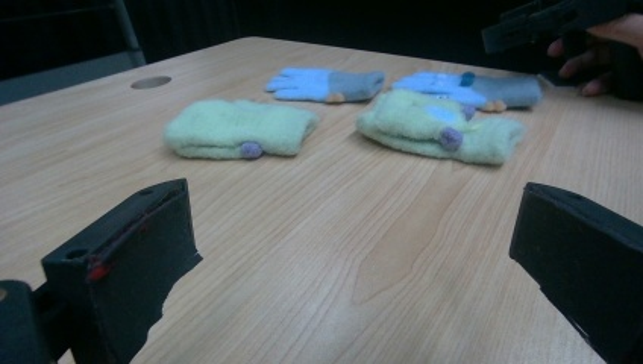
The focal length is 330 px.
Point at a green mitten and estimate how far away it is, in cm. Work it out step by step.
Pixel: (414, 122)
Edge pixels: (368, 112), (514, 146)
Size in pixels = sqrt((514 - 368)**2 + (146 - 112)**2) = 150 px
Physical size ~ 10.9 cm
Distance from the camera = focal length * physical size / size in pixels = 330 * 10.9 / 150 = 24.0 cm
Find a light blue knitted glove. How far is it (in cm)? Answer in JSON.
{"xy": [320, 85], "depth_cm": 35.2}
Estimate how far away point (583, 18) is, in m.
0.270
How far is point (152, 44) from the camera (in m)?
1.419
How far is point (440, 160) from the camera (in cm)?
24.3
